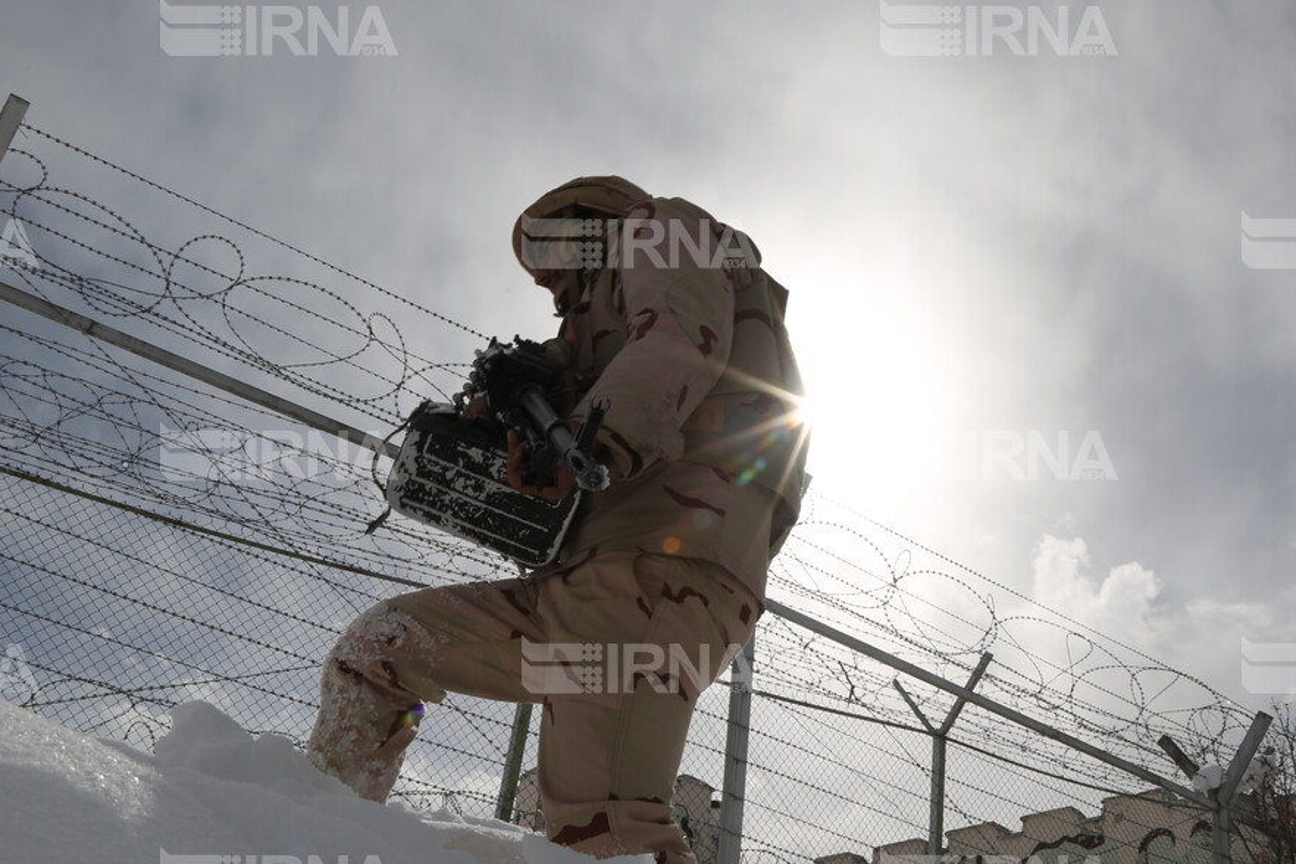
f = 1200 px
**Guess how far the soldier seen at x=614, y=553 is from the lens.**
241.5 centimeters

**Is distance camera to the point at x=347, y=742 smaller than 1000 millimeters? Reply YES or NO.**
NO

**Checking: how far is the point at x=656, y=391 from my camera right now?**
235.4 centimeters

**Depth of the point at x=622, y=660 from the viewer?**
232.5 centimeters

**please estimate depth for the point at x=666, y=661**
231.5 centimeters

